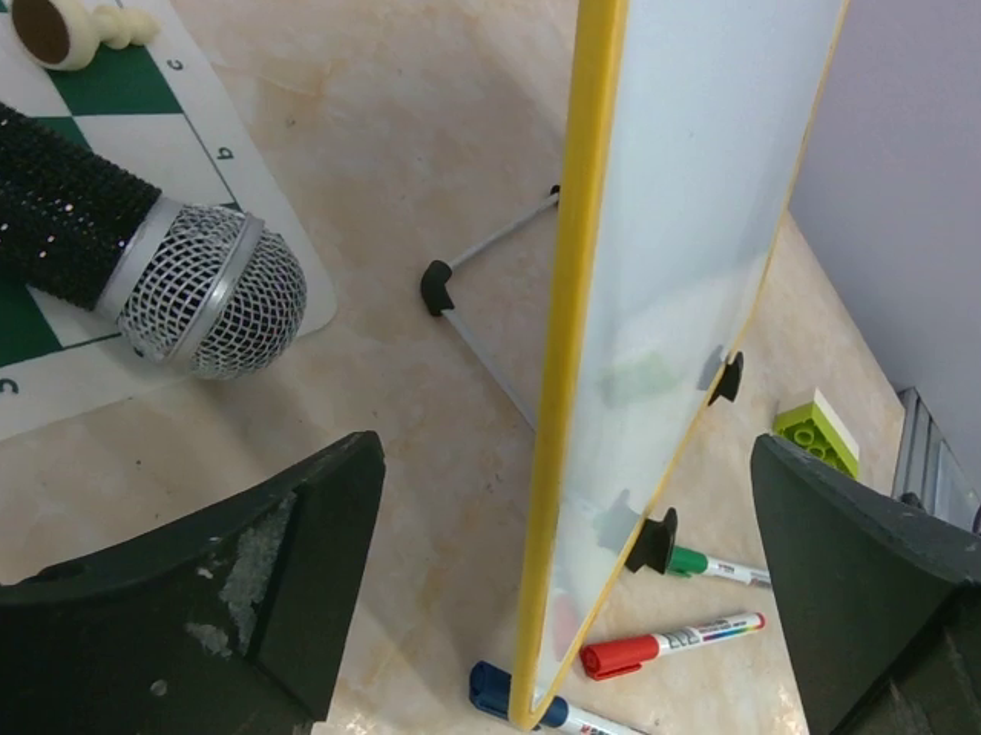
Input: Once the photo is flipped top to bottom, which side of the frame holds the microphone, right or left?
Output: Left.
Input: Turned upside down by a half turn, would the image show the board @ (16, 360) in its left half?
Output: No.
